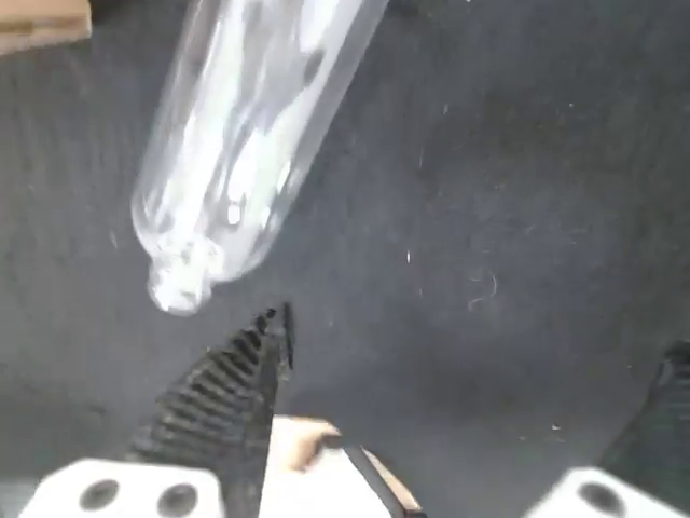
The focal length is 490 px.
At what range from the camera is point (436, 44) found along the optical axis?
13.8 centimetres

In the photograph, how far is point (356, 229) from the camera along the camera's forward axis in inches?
6.47

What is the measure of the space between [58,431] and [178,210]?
12.8 cm

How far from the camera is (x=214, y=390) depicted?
0.097 meters

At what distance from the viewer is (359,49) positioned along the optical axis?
138 millimetres

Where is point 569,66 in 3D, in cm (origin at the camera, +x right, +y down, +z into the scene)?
(6.5, -5.3, 13.9)

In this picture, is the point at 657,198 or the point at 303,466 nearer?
the point at 657,198

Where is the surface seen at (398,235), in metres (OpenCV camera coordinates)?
(0.020, -0.006, 0.164)

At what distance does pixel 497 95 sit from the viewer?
0.469 ft

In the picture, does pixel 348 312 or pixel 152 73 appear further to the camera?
pixel 348 312

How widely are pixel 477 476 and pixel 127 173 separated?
0.185 m

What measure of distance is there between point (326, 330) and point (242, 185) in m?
0.063

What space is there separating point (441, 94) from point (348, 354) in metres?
0.100

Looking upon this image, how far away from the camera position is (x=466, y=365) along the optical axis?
186 millimetres

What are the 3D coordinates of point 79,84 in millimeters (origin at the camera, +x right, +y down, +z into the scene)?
(-78, -51, 148)

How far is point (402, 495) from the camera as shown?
0.221 m

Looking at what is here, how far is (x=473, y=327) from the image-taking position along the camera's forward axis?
0.179 meters

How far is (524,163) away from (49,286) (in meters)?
0.172

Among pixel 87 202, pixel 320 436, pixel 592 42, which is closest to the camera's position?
pixel 592 42

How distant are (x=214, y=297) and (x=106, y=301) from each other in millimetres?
41

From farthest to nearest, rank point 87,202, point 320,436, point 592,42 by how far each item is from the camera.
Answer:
1. point 320,436
2. point 87,202
3. point 592,42

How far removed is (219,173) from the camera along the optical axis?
0.156 meters

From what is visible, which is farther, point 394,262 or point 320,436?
point 320,436
